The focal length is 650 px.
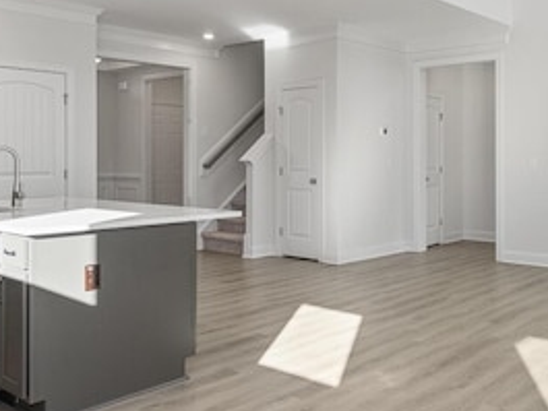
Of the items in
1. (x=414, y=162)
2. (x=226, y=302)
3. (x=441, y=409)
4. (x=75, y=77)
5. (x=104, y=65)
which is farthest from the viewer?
(x=104, y=65)

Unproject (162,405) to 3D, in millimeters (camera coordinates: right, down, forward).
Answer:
(-521, 955, 3225)

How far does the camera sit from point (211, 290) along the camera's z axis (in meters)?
5.86

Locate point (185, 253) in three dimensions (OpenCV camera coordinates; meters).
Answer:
(-0.45, 0.24, 3.48)

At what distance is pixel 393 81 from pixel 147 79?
4.10 metres

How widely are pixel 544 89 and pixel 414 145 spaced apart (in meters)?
1.73

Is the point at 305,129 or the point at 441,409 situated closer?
the point at 441,409

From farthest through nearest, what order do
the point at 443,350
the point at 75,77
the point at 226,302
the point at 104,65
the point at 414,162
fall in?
the point at 104,65 > the point at 414,162 > the point at 75,77 > the point at 226,302 > the point at 443,350

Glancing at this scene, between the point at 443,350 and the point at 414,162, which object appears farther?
the point at 414,162

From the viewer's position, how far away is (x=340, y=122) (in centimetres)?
709

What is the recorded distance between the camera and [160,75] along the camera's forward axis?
981 centimetres

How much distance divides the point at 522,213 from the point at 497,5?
92.1 inches

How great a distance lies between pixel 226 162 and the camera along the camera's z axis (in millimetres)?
9024

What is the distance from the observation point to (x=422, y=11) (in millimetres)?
6184

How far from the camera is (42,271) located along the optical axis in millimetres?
2972

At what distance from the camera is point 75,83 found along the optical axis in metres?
6.39

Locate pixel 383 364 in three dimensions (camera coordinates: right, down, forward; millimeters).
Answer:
(640, 905, 3710)

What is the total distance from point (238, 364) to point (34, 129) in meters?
3.47

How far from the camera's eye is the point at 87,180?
259 inches

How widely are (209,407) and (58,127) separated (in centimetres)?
395

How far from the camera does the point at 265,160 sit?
307 inches

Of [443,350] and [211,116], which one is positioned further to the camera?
[211,116]

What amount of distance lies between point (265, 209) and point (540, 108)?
11.1ft
